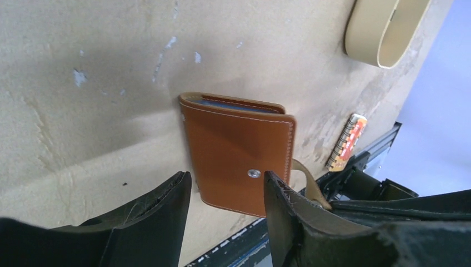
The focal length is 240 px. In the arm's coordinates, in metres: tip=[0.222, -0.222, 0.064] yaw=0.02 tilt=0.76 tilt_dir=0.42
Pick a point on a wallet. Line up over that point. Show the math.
Wallet: pixel (239, 130)
Spot straight below the gripper: (188, 145)
Gap right in the picture ≈ 0.021 m
Gap up in the picture ≈ 0.020 m
Picture right, in the arm's axes = (cos(yaw), sin(yaw)) = (cos(0.02), sin(0.02)) = (1.000, 0.020)
Picture up, in the arm's axes = (-sin(yaw), cos(yaw)) = (-0.020, 1.000)
Move = gap right × picture right + gap up × picture up = 0.021 × (1.000, 0.020) + 0.020 × (-0.020, 1.000) = (0.021, 0.020) m
New position = tip + move = (0.222, -0.222) + (0.021, 0.020) = (0.243, -0.202) m
Length of the move = √(0.021² + 0.020²) = 0.029 m
Lined up before moving (within 0.02 m)? 0.029 ≥ 0.02, so no
